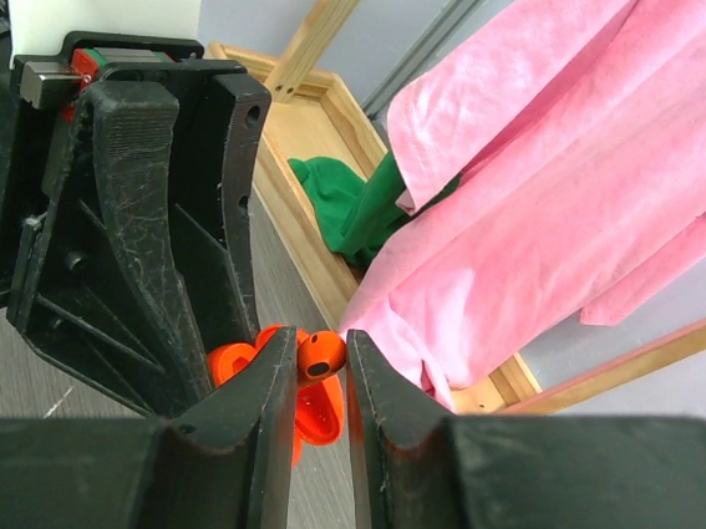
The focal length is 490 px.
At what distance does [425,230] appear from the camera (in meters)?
0.364

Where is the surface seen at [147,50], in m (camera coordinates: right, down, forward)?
(-0.057, -0.060, 0.135)

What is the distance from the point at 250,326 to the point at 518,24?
0.230 m

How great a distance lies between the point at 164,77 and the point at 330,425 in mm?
122

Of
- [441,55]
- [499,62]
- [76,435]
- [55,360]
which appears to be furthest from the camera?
[441,55]

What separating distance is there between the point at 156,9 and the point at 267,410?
116 mm

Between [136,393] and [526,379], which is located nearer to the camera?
[136,393]

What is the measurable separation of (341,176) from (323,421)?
0.519 meters

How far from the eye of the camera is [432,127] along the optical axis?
305mm

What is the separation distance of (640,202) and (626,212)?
1.3 centimetres

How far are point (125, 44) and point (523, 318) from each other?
1.567 feet

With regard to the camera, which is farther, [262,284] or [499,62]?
[262,284]

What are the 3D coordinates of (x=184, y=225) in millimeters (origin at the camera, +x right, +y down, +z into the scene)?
(-59, -14, 171)

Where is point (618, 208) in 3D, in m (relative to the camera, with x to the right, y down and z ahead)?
(0.234, -0.049, 0.443)

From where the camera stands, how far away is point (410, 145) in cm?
31.1

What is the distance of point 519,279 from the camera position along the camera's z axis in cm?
50.5

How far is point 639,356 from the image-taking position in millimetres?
422

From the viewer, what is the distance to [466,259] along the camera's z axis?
50.1cm

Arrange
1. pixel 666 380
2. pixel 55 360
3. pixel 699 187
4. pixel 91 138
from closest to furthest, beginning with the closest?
pixel 91 138
pixel 55 360
pixel 699 187
pixel 666 380

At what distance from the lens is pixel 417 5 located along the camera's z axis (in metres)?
0.773

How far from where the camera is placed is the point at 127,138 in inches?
4.60

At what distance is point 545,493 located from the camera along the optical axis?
0.100ft

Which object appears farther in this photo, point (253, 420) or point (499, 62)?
point (499, 62)
